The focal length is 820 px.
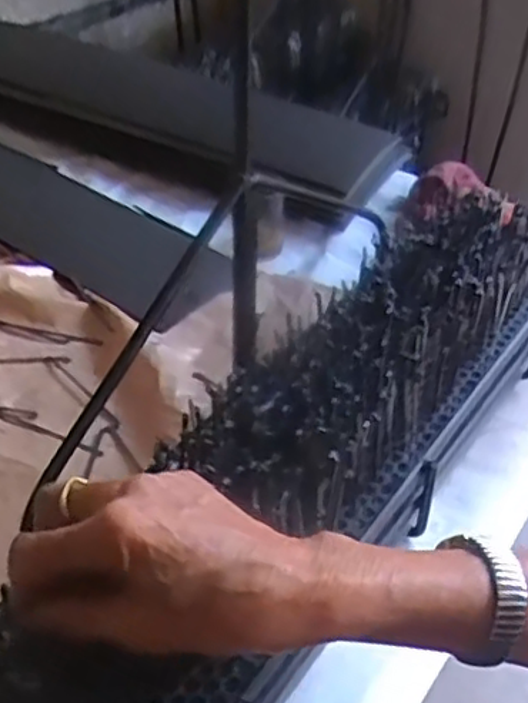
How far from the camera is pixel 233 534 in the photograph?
1.087 ft

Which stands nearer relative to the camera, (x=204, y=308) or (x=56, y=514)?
(x=56, y=514)

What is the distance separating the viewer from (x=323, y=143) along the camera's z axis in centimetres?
108.5

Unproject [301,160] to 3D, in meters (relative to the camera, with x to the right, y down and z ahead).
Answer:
(0.051, -0.249, 1.112)

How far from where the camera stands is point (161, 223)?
959mm

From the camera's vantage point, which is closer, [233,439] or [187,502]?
[187,502]

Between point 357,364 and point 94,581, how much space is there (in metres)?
0.263

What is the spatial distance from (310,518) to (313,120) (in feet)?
2.390

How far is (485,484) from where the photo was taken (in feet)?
2.078

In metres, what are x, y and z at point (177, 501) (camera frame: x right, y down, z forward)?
(-0.036, 0.062, 0.335)

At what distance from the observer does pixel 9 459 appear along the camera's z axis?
64.5cm

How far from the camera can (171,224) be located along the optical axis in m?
0.952

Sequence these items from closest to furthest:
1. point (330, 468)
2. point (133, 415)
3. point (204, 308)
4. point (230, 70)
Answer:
point (330, 468) → point (133, 415) → point (204, 308) → point (230, 70)

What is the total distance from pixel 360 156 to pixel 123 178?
0.299m

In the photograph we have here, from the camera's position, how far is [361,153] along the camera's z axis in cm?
106.6

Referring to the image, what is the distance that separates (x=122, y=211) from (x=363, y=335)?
503mm

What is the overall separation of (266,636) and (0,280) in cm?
57.7

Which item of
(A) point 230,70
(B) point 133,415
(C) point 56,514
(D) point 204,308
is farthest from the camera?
(A) point 230,70

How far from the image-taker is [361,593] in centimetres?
32.4

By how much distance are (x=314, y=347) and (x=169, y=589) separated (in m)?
0.262

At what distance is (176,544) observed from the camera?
31.6 centimetres

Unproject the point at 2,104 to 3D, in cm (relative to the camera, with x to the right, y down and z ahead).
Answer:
(-33.9, -31.7, 113.5)

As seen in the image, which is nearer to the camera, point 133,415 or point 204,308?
point 133,415
